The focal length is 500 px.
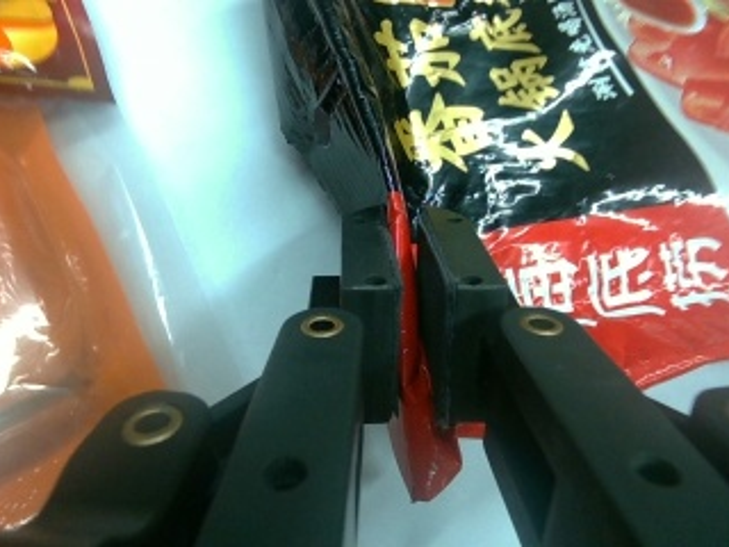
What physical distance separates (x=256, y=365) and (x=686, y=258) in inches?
4.18

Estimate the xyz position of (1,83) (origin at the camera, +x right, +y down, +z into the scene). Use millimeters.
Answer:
(-78, -41, 105)

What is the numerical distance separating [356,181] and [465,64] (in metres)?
0.056

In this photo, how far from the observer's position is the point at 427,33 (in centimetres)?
13.9

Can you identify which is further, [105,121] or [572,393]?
[105,121]

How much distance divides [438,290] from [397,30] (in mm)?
90

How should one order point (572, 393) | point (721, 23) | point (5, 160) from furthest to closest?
point (721, 23)
point (5, 160)
point (572, 393)

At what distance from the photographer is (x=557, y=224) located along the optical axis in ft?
0.394

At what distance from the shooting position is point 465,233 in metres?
0.094

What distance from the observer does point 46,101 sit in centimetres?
11.4

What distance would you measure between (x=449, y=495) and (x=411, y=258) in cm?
5.7

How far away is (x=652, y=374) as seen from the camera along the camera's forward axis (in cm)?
10.2

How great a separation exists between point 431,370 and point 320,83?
66 millimetres

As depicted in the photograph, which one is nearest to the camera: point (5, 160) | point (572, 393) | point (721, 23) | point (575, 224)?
point (572, 393)

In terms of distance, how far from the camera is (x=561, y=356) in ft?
0.221

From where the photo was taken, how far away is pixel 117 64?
0.128m

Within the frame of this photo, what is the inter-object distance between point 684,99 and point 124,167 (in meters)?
0.147

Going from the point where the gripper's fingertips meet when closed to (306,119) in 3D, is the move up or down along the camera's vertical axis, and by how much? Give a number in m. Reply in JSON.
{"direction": "up", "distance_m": 0.031}

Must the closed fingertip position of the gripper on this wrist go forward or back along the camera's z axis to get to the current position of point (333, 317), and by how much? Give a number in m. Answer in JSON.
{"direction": "back", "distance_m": 0.032}

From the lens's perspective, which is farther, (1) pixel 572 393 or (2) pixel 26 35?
(2) pixel 26 35

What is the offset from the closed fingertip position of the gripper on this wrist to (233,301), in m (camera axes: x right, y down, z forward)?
(-0.036, 0.011, 0.006)

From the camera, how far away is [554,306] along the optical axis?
107 mm

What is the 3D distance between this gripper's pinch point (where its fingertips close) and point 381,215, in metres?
0.010

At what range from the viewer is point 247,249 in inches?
4.70

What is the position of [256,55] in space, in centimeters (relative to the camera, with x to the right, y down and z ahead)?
(-3.1, -6.2, 14.1)

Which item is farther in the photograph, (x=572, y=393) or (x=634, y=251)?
(x=634, y=251)

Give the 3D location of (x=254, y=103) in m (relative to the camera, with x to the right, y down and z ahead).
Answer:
(-0.030, -0.046, 0.135)
